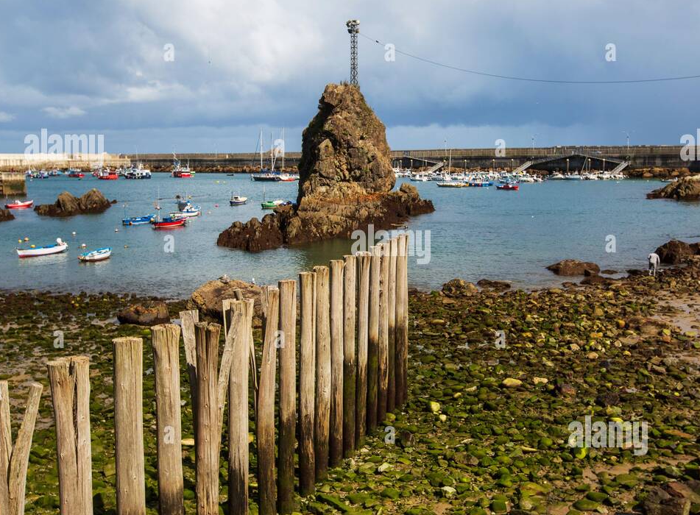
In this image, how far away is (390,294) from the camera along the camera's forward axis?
40.7 ft

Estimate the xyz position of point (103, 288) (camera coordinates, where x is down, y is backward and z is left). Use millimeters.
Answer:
(1410, -32013, 11222)

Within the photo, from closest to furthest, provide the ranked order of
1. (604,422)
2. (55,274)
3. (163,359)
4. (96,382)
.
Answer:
(163,359) → (604,422) → (96,382) → (55,274)

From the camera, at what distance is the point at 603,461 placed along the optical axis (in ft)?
33.1

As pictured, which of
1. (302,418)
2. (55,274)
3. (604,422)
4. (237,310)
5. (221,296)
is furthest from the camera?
(55,274)

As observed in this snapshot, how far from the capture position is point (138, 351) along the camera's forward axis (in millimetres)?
6095

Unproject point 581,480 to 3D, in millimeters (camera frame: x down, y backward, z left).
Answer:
(3188, -9522, -3296)

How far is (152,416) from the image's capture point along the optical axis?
13128 millimetres

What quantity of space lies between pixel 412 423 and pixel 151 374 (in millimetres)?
7499

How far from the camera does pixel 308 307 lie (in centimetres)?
889

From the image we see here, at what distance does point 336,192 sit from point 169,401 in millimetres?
62437

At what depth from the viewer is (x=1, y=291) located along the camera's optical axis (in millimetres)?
31595

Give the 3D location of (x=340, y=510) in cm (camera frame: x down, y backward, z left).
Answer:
(332, -890, 12)

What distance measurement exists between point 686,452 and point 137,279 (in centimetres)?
2912

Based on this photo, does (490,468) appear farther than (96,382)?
No

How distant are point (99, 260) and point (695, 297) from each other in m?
32.3

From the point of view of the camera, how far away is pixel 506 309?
73.0 ft

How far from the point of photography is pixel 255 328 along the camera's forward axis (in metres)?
21.0

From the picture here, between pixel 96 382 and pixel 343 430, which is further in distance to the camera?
pixel 96 382

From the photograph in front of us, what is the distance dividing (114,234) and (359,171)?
80.6 feet

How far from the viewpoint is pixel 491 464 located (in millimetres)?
10134

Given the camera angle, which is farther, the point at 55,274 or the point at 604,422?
the point at 55,274

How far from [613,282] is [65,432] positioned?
2600cm
